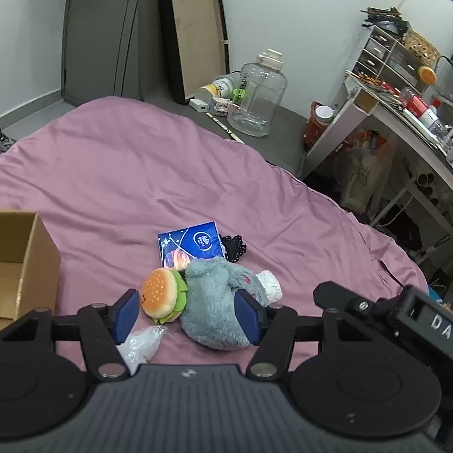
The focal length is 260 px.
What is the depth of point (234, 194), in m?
0.42
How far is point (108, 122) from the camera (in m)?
0.47
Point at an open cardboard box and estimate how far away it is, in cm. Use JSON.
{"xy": [44, 251], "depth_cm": 21.8}
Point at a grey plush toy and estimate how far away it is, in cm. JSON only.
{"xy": [212, 310], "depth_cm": 22.7}
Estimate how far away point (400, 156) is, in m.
0.63
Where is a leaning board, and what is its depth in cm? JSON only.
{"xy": [201, 45], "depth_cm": 67.3}
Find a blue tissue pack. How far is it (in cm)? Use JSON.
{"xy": [191, 242], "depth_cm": 30.7}
